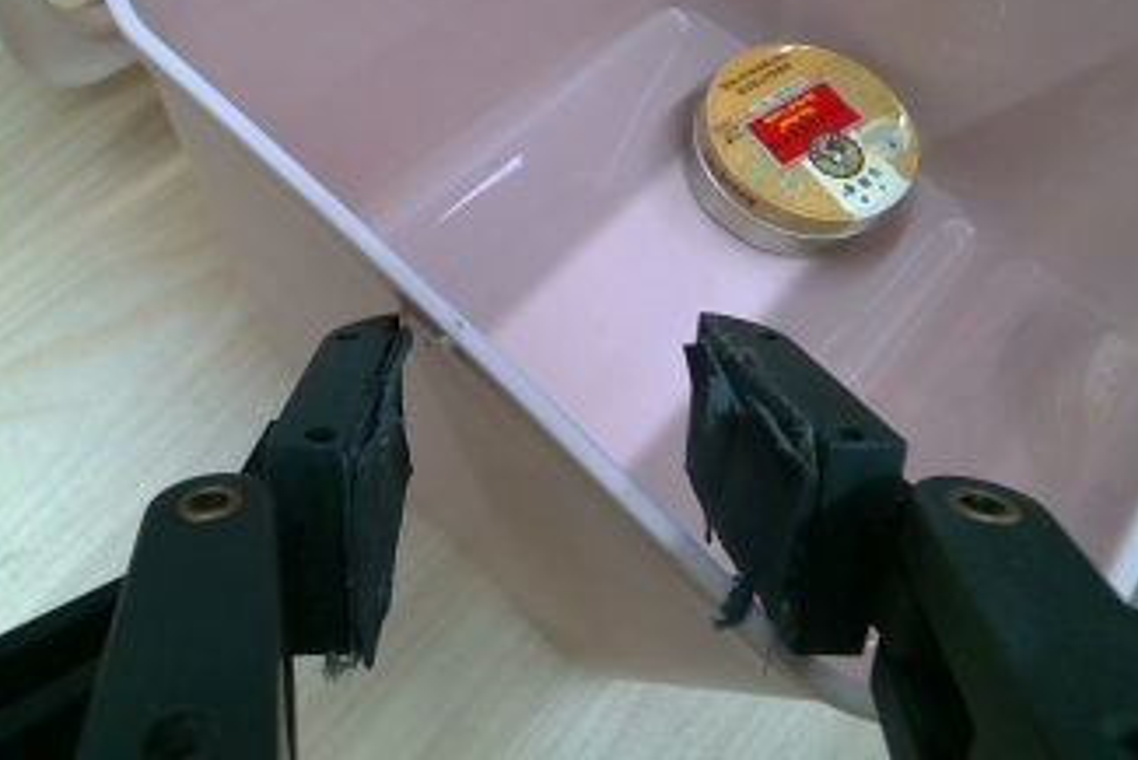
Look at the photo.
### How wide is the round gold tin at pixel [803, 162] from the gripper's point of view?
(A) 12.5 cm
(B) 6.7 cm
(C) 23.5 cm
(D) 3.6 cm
B

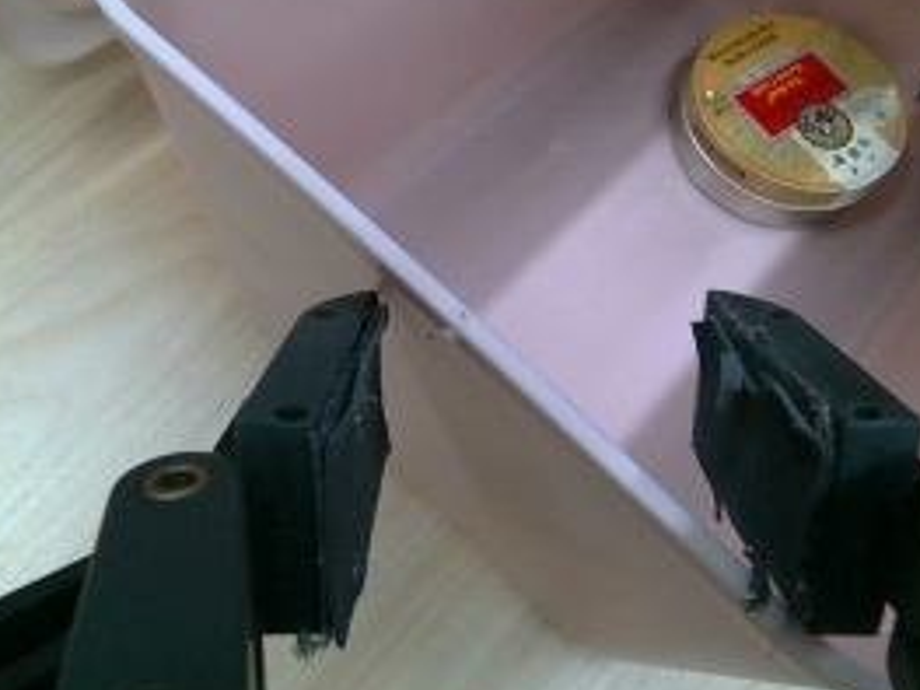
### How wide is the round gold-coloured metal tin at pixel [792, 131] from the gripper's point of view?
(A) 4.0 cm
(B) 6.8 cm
B

